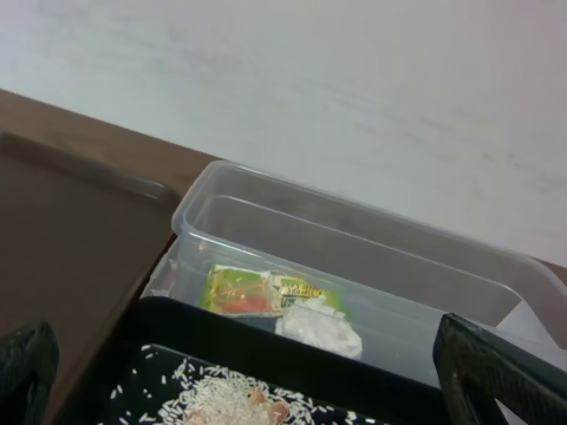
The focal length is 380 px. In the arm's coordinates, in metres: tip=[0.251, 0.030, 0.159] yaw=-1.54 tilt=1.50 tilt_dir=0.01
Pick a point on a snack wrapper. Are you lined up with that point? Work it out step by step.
Snack wrapper: at (264, 289)
Going straight down, the gripper lands: below the image
Offset right in the image ≈ 0.045 m
Offset up in the image ≈ 0.158 m
Image right, in the arm's axes = (cos(yaw), sin(yaw)) = (cos(-1.54), sin(-1.54)) = (0.031, -1.000)
Image up, in the arm's axes = (-sin(yaw), cos(yaw)) = (1.000, 0.031)
Move = offset right × image right + offset up × image up = 0.045 × (0.031, -1.000) + 0.158 × (1.000, 0.031) = (0.159, -0.040) m
New position = tip + move = (0.251, 0.030) + (0.159, -0.040) = (0.410, -0.010) m
Distance to move = √(0.159² + (-0.040)²) = 0.164 m
Lined up (within 0.02 m)? 0.164 ≥ 0.02, so no
